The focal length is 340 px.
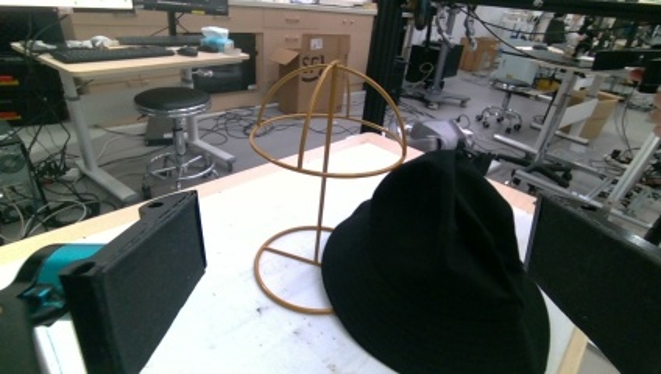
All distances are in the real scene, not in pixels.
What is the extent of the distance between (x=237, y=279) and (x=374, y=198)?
192 mm

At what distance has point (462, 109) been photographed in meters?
3.786

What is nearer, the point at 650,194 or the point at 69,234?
the point at 69,234

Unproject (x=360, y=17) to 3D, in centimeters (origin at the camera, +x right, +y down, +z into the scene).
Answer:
(29.8, -167.4, 333.2)

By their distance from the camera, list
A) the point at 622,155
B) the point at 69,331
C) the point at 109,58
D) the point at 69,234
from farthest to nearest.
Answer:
1. the point at 622,155
2. the point at 109,58
3. the point at 69,234
4. the point at 69,331

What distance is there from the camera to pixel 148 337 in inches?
2.39

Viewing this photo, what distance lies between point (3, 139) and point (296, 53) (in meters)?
2.053

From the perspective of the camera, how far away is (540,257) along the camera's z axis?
0.292 feet

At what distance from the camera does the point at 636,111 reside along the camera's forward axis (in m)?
3.814

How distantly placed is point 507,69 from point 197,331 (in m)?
4.190

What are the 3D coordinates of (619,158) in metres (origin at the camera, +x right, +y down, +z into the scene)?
(2.336, -0.235, 2.713)

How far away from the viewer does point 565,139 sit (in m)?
3.144

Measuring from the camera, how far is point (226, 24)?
2.576m

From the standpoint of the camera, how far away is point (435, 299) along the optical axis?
33.7 centimetres

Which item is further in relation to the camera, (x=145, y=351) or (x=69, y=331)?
(x=69, y=331)

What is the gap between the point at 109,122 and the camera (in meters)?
2.251

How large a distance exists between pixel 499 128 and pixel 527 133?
266 millimetres

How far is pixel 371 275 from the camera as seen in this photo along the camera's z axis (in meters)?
0.378

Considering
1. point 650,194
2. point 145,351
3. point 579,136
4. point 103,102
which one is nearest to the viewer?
point 145,351

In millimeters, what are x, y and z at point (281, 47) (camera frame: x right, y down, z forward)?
(-432, -1223, 2954)

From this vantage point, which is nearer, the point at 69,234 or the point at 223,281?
the point at 223,281

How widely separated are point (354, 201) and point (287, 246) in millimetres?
169

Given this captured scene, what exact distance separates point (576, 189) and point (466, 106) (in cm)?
188.9
